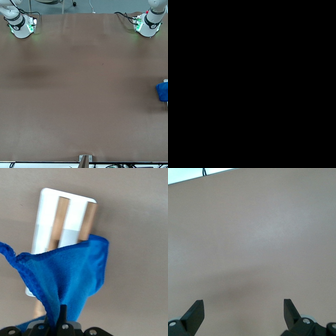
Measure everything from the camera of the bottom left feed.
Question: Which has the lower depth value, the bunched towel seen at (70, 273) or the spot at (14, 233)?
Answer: The bunched towel seen at (70, 273).

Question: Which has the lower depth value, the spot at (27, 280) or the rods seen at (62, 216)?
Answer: The spot at (27, 280).

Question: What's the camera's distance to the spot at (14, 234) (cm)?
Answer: 33.3 cm.

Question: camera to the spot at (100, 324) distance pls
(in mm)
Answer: 452 mm.

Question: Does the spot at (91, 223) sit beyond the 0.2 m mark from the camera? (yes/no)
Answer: Yes.

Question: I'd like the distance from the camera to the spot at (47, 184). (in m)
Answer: 0.313 m.

